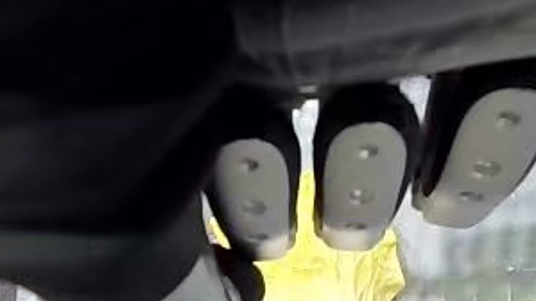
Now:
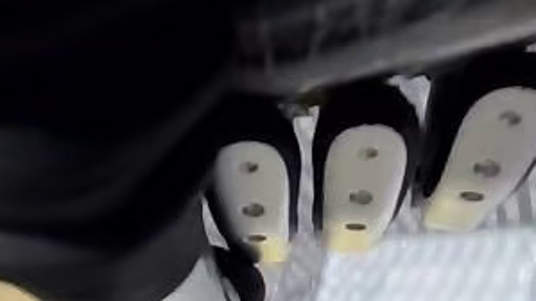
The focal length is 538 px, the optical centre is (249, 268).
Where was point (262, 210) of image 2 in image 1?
on the gripper
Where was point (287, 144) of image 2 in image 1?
on the gripper
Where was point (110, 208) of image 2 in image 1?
on the gripper
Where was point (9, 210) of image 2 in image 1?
on the gripper
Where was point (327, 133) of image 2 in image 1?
on the gripper
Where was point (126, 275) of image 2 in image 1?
on the gripper
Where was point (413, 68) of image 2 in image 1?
on the gripper
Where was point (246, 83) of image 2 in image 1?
on the gripper
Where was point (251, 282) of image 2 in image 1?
on the gripper
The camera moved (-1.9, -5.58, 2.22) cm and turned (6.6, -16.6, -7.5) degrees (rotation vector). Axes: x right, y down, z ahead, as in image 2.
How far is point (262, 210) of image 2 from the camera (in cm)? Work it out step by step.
Match in image 1: it moves with the camera, so can't triangulate
Estimated depth ≈ 9.8 cm
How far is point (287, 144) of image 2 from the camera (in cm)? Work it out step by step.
Match in image 1: it moves with the camera, so can't triangulate
Estimated depth ≈ 8.4 cm
